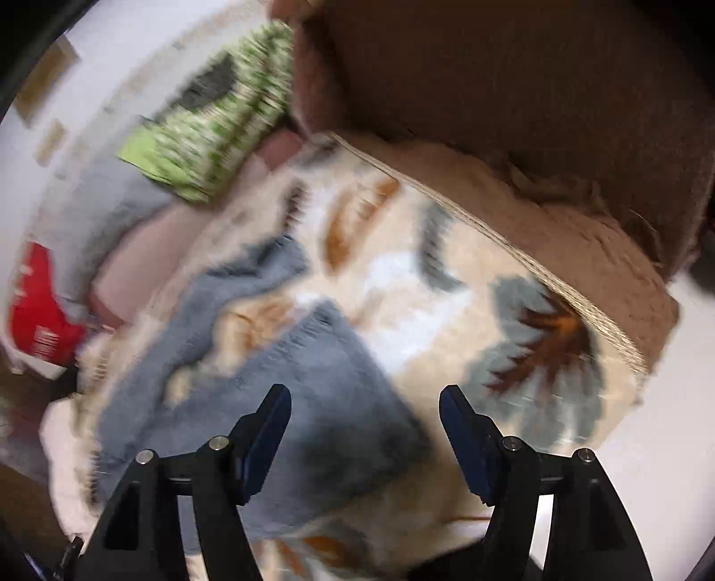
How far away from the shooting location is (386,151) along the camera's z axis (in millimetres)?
405

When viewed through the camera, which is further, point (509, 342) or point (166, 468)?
point (509, 342)

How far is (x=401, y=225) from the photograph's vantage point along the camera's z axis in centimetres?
28.3

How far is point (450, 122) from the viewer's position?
0.30 meters

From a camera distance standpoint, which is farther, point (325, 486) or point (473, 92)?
point (473, 92)

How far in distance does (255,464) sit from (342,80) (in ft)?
2.32

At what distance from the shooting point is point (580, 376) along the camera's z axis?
0.14 metres

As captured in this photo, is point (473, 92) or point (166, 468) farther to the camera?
point (473, 92)

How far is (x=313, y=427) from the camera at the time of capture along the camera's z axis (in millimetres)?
202

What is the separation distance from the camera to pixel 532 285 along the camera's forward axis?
0.619 ft

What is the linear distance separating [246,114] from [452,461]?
2.129ft

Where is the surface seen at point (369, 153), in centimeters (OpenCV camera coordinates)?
(1.4, -28.4, 42.5)

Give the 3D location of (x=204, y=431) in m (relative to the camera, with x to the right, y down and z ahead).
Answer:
(-0.167, 0.124, 0.240)

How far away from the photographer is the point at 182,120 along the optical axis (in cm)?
37.7

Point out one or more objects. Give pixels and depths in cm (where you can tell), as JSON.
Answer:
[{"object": "blanket", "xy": [447, 291], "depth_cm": 22.3}, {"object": "brown armrest", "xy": [514, 81]}, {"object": "jeans", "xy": [313, 389], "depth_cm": 21.7}]

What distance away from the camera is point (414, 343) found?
21.1 centimetres

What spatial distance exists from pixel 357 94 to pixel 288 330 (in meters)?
0.53

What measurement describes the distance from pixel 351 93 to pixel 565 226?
0.54 meters
